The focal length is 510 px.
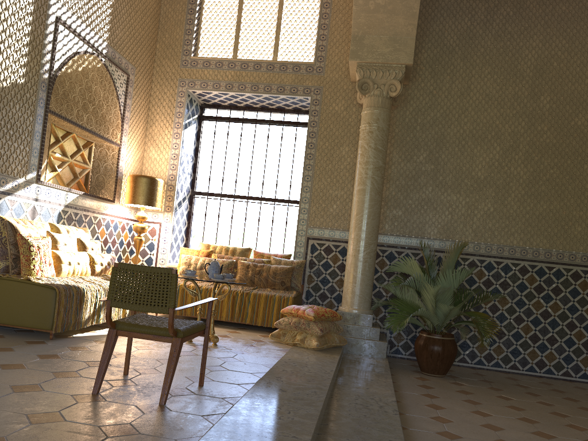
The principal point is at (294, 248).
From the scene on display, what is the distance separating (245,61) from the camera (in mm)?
11249

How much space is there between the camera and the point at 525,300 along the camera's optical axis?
10187 mm

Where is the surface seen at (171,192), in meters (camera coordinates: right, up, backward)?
(-2.74, 1.26, -11.37)

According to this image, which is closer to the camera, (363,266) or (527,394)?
(527,394)

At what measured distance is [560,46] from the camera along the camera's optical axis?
10294mm

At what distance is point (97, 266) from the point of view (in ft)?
28.1

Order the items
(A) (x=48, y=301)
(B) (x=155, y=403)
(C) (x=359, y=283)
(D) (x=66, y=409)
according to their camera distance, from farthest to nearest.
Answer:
(C) (x=359, y=283), (A) (x=48, y=301), (B) (x=155, y=403), (D) (x=66, y=409)

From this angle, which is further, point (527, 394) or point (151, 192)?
point (151, 192)

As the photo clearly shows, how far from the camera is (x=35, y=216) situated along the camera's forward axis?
8.07 meters

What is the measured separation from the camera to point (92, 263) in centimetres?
849

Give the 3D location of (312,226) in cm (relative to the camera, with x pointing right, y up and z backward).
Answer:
(39, 48, -1087)

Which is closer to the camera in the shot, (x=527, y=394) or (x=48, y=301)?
(x=48, y=301)

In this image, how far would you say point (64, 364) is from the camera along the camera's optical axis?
18.1ft

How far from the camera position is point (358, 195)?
9.90m

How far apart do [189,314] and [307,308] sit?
2.59 m

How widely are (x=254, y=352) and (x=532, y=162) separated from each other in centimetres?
692

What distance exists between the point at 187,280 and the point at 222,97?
563cm

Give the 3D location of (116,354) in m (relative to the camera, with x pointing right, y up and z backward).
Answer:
(-2.20, -1.31, -6.32)

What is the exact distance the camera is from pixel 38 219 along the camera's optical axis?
815cm

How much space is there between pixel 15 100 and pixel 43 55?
97cm

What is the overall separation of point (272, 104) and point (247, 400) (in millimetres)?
8412

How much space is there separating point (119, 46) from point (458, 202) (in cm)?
748

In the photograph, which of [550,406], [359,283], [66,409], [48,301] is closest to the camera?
[66,409]
